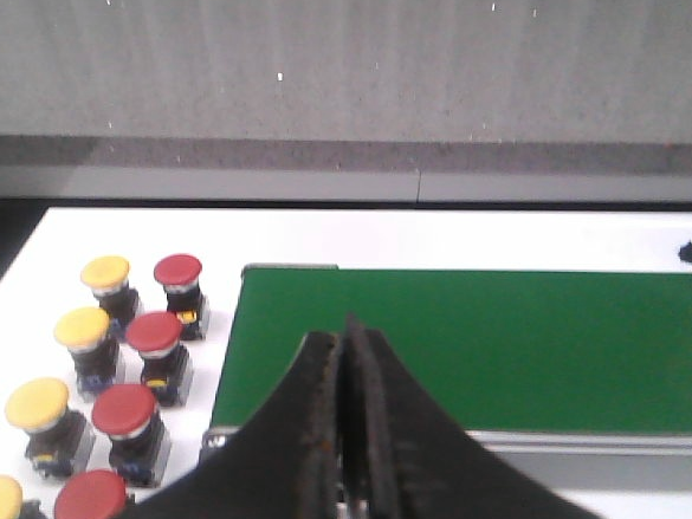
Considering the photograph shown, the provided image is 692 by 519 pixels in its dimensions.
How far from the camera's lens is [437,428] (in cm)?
8.1

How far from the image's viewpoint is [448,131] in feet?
1.912

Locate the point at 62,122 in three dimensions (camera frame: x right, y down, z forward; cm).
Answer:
(-28.8, -13.9, 58.6)

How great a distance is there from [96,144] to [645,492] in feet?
1.884

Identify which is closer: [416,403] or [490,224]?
[416,403]

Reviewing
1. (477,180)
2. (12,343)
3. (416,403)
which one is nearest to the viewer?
(416,403)

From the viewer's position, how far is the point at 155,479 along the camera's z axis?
0.404 m

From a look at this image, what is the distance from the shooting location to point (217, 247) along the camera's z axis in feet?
1.960

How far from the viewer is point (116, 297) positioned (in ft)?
1.559

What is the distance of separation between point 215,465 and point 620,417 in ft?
1.203

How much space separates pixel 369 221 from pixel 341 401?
0.519 metres

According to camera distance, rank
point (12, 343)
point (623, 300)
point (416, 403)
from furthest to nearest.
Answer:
1. point (12, 343)
2. point (623, 300)
3. point (416, 403)

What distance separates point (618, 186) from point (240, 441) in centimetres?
63.4

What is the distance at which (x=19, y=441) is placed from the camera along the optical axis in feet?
1.433

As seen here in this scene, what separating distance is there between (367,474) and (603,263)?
563 mm

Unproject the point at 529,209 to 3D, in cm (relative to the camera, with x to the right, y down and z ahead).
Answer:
(20.5, -5.6, 65.1)

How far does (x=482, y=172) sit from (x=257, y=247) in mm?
249

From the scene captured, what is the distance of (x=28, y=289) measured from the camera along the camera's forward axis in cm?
55.4

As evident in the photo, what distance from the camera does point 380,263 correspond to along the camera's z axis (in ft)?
1.907

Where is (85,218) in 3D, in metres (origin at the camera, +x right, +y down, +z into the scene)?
(-0.285, -0.046, 0.636)

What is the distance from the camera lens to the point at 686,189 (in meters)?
0.628

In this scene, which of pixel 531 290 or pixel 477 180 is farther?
pixel 477 180

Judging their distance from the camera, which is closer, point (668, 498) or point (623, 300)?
point (668, 498)
